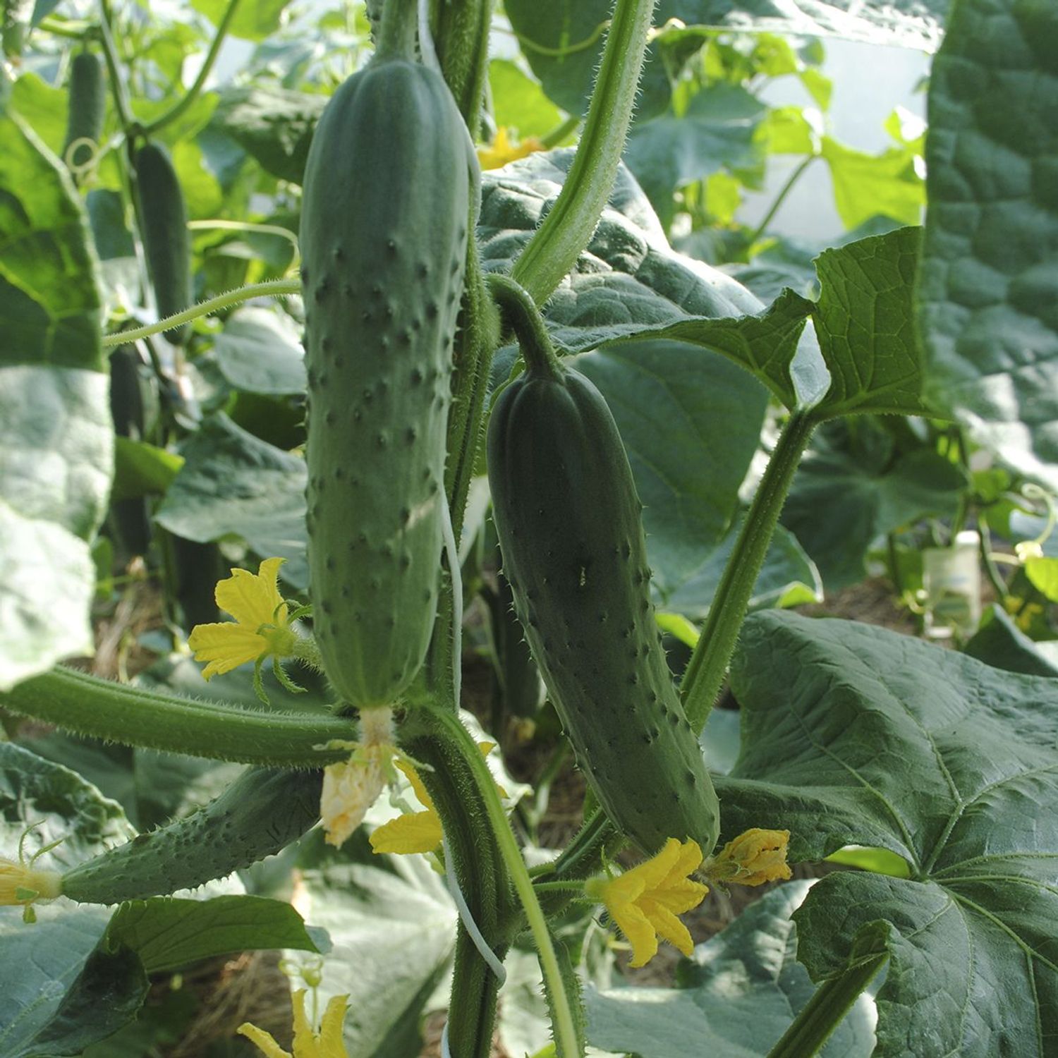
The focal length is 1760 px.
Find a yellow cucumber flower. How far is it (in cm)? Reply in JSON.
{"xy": [251, 628], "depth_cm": 40.8}
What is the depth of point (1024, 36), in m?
0.337
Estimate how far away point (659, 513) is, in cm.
70.0
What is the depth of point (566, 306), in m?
0.472
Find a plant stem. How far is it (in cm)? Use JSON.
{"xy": [744, 573], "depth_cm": 47.2}
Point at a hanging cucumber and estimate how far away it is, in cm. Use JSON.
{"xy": [590, 594], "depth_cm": 38.5}
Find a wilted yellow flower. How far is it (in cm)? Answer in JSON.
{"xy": [357, 776], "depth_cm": 33.4}
